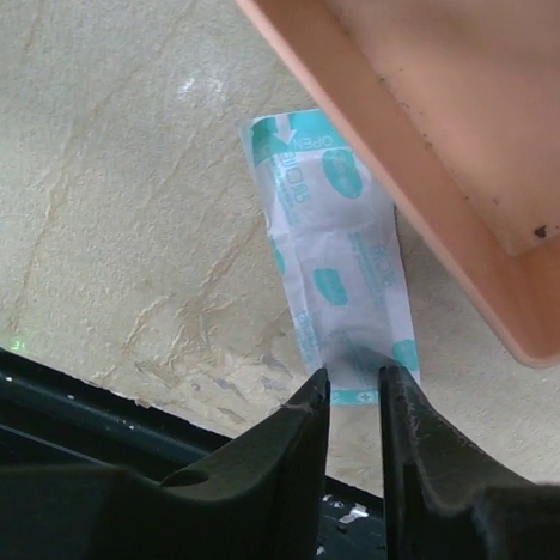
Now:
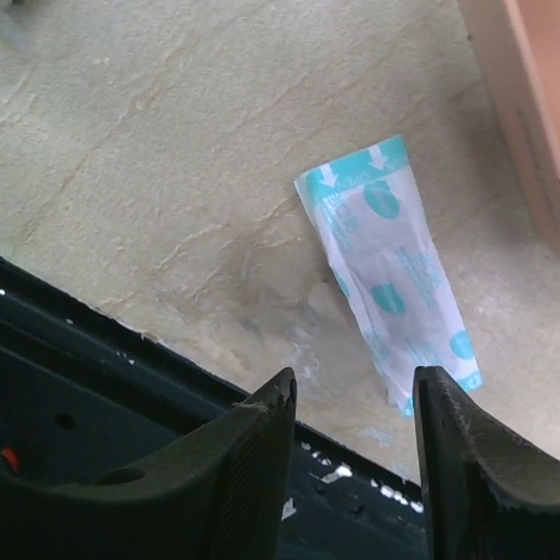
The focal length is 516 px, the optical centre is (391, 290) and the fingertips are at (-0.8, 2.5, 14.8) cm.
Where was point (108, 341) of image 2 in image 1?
[108, 410]
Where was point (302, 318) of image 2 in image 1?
[272, 372]
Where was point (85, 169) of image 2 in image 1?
[36, 264]
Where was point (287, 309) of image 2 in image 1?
[255, 365]
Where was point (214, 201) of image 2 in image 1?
[153, 275]
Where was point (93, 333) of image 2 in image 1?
[94, 404]
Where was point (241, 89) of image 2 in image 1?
[139, 164]
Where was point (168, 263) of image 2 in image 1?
[134, 336]
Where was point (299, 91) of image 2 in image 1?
[193, 154]
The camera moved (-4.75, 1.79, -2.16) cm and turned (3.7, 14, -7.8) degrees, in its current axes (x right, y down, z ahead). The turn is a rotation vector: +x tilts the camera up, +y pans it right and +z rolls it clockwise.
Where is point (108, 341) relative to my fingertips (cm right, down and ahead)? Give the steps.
Match in image 1: (108, 410)
Lens distortion: small
With the camera's turn undone = (108, 410) rotated by (-3.7, -14, 7.8) degrees = (-114, 415)
Disparity in x = -114 - 108 = -222 px
Pixels from centre = -114 - 391 = -505 px
Depth = (focal length * move right - pixels from centre * move ahead) / disparity = (516 * (-4.75) - (-505) * (-2.16)) / (-222) = (-2451 - 1090.8) / (-222) = -3541.8 / (-222) = 16.0 cm
Right of the camera = (x - centre x) * depth / focal length = (108 - 391) * 16.0 / 516 = -8.8 cm
Down from the camera = (y - centre y) * depth / focal length = (341 - 290) * 16.0 / 516 = 1.6 cm
From the fingertips = (right, down, depth) - fingertips = (-8.8, 1.6, 16.0) - (-0.8, 2.5, 14.8) = (-8.0, -0.9, 1.2) cm
Between the fingers? no
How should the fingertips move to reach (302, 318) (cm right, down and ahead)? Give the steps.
Match in image 1: (272, 372)
Lens distortion: small
With the camera's turn undone = (272, 372) rotated by (-3.7, -14, 7.8) degrees = (112, 388)
Disparity in x = 112 - 302 = -190 px
Pixels from centre = 112 - 391 = -279 px
Depth = (focal length * move right - pixels from centre * move ahead) / disparity = (516 * (-4.75) - (-279) * (-2.16)) / (-190) = (-2451 - 602.64) / (-190) = -3053.64 / (-190) = 16.1 cm
Right of the camera = (x - centre x) * depth / focal length = (302 - 391) * 16.1 / 516 = -2.8 cm
Down from the camera = (y - centre y) * depth / focal length = (318 - 290) * 16.1 / 516 = 0.9 cm
From the fingertips = (right, down, depth) - fingertips = (-2.8, 0.9, 16.1) - (-0.8, 2.5, 14.8) = (-2.0, -1.6, 1.3) cm
Between the fingers? no
